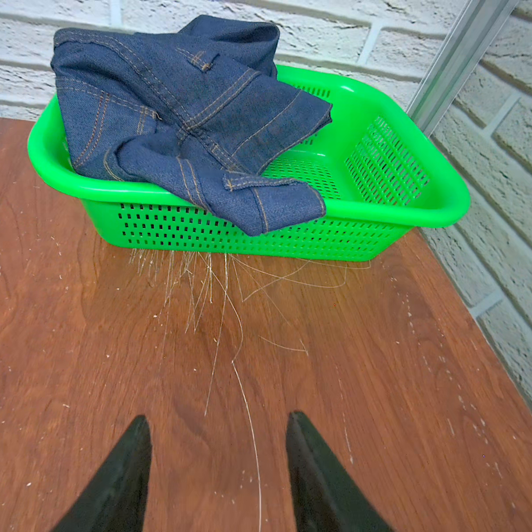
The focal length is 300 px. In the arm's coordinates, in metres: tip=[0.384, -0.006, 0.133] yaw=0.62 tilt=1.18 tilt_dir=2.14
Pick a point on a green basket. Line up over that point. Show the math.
Green basket: pixel (446, 207)
Going straight down, the gripper lands at: (204, 485)
Error right in the picture ≈ 0.182 m
Error up in the picture ≈ 0.170 m
Picture right, in the arm's axes = (cos(yaw), sin(yaw)) = (cos(0.62), sin(0.62)) = (0.814, 0.581)
Picture up, in the arm's axes = (-sin(yaw), cos(yaw)) = (-0.581, 0.814)
Move = error right × picture right + error up × picture up = 0.182 × (0.814, 0.581) + 0.170 × (-0.581, 0.814) = (0.049, 0.244) m
New position = tip + move = (0.384, -0.006) + (0.049, 0.244) = (0.433, 0.238) m
Length of the move = √(0.049² + 0.244²) = 0.249 m
Lined up before the move (within 0.02 m)? 0.249 ≥ 0.02, so no
